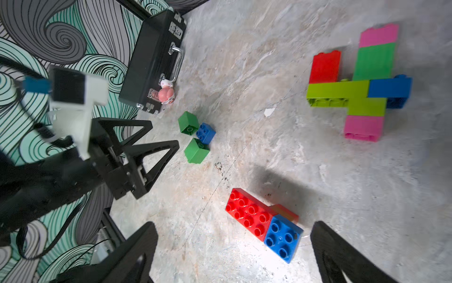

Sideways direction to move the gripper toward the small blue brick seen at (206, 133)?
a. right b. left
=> b
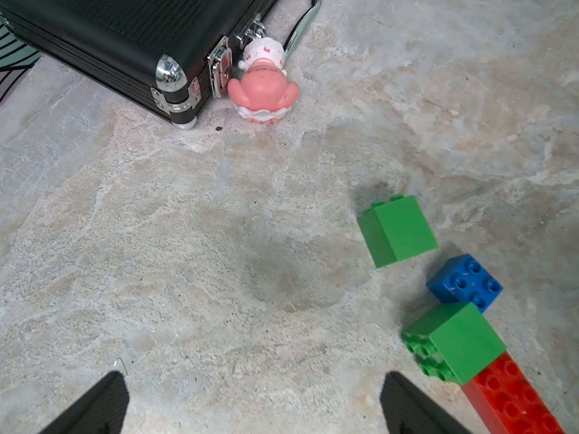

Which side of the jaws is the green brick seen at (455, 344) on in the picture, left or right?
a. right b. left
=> a
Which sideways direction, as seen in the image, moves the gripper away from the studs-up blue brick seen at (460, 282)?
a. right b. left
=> b
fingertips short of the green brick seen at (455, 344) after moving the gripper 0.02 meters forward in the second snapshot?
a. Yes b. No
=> a
